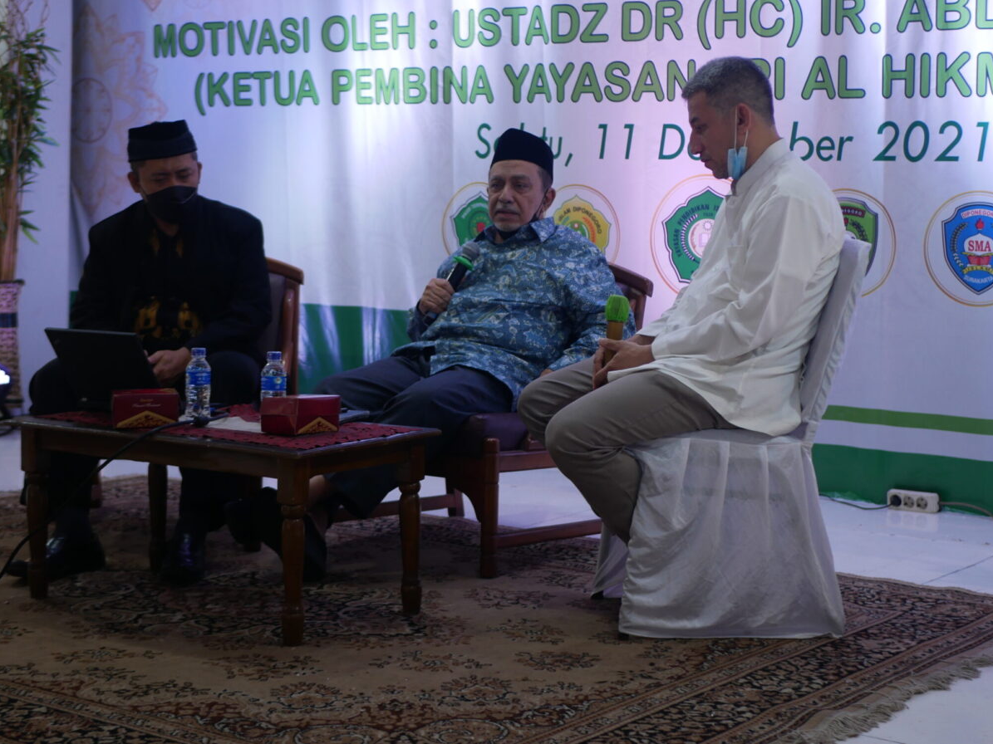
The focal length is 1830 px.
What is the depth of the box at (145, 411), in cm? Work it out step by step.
Edges: (110, 409), (180, 406)
Real span: about 17.1 cm
Span in the image = sqrt((180 - 110)^2 + (409 - 406)^2) = 70 px
Distance = focal length * real span / span in the image = 1830 * 17.1 / 70 = 447.0 cm
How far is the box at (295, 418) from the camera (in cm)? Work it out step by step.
Edges: (260, 418), (340, 412)
Real span: about 19.2 cm
Span in the image = sqrt((340 - 260)^2 + (418 - 412)^2) = 80 px
Distance = focal length * real span / span in the image = 1830 * 19.2 / 80 = 439.2 cm
